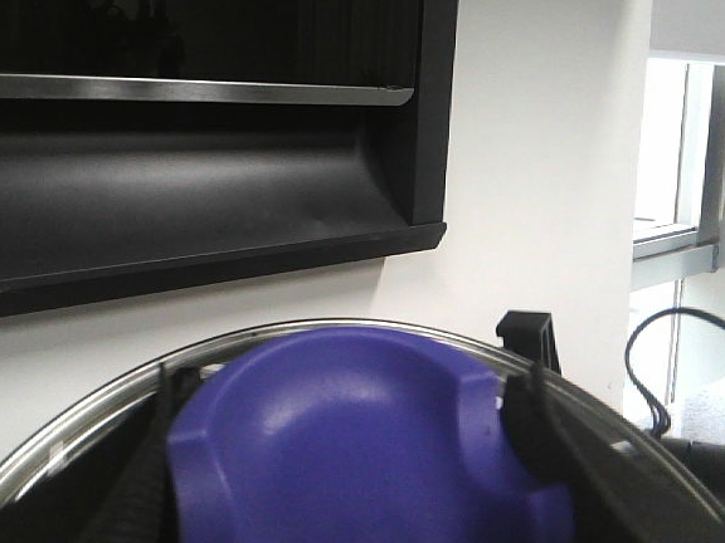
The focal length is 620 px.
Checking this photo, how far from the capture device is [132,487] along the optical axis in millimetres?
85

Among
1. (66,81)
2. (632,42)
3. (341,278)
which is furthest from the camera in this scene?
(632,42)

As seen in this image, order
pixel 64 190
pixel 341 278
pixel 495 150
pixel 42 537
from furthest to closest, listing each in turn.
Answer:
1. pixel 495 150
2. pixel 341 278
3. pixel 64 190
4. pixel 42 537

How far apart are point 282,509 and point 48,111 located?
345 mm

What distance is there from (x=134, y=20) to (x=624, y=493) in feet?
1.25

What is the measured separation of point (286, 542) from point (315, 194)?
38.3cm

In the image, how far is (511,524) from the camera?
0.09m

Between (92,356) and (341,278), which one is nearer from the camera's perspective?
(92,356)

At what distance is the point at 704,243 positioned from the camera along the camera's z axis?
5.264 ft

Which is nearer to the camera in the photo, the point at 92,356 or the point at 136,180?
the point at 136,180

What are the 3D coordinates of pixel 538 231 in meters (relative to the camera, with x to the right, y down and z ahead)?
(0.191, -0.043, 0.676)

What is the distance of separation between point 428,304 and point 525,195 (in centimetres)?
16.2

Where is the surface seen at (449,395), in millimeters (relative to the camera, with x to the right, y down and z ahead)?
(15, 21, 106)

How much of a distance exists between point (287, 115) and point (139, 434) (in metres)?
0.39

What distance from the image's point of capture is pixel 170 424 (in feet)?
0.32

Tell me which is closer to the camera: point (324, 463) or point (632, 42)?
point (324, 463)

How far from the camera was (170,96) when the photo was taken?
0.36 metres

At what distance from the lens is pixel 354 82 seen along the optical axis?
464 millimetres

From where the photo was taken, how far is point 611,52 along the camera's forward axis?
67.9 cm

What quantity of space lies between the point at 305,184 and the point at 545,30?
32.6 centimetres

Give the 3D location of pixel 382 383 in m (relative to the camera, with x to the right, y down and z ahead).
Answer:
(0.003, 0.020, 0.111)

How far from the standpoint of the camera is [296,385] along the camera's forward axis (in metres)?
0.11

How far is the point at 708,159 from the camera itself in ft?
5.10
